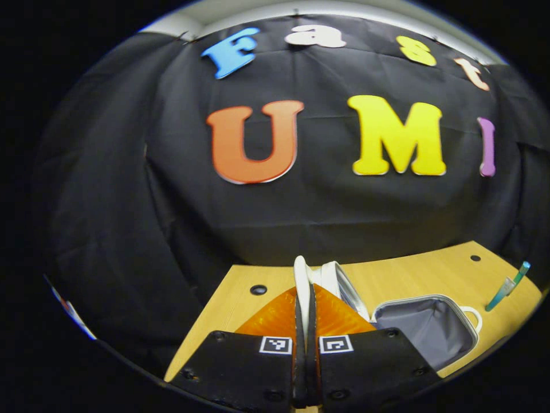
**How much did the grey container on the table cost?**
The photo can't tell me its price.

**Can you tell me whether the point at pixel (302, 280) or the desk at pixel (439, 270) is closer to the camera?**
The point at pixel (302, 280) is closer.

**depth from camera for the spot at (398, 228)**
I'd say 494 mm.

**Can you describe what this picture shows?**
A fisheye view shows a gripper with orange and black fingers over a light wooden table holding a few items, in front of a black cloth with colourful letters spelling "Fast UMI".

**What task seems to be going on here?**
The gripper seems to be handling a white object at the table, though the exact goal isn't clear.

